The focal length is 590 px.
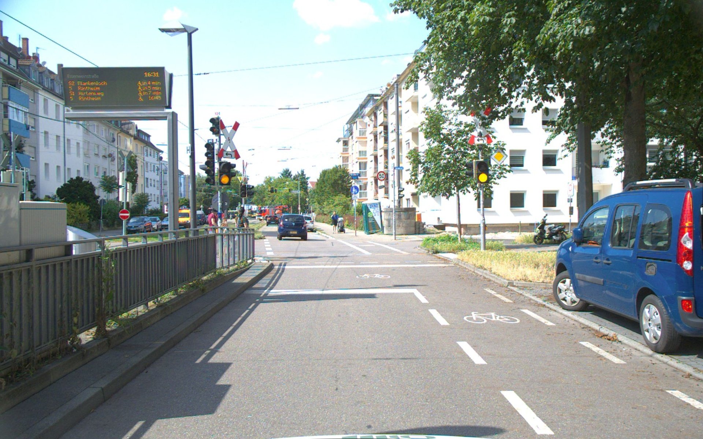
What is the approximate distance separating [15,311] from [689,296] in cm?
610

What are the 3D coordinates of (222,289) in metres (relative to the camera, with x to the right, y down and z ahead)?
(-2.48, 1.29, 10.90)

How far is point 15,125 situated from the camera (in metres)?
53.0

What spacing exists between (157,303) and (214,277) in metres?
3.10

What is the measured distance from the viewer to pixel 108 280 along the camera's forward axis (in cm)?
608

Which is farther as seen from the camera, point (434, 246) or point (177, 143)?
point (434, 246)

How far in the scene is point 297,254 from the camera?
22.0 metres

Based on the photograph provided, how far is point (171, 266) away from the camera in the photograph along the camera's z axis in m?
8.70

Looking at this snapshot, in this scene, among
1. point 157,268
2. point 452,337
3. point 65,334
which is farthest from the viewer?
point 157,268

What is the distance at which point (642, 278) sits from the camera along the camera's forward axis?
680 centimetres

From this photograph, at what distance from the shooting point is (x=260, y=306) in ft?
31.4

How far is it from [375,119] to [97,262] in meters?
74.5

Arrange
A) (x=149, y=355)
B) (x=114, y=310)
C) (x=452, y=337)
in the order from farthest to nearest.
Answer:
(x=452, y=337) > (x=114, y=310) > (x=149, y=355)

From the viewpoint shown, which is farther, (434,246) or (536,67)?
(434,246)

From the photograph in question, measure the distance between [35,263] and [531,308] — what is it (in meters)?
7.19

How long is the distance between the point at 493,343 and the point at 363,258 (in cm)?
1264

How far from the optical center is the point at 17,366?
443 cm

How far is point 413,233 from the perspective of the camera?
40.0 metres

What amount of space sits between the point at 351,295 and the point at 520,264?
224 inches

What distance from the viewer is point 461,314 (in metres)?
8.97

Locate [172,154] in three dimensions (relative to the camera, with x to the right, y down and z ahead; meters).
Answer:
(-3.00, -0.95, 9.58)

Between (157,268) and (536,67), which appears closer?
(157,268)

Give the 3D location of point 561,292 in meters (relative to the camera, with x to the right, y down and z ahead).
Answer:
(3.25, 1.15, 9.40)
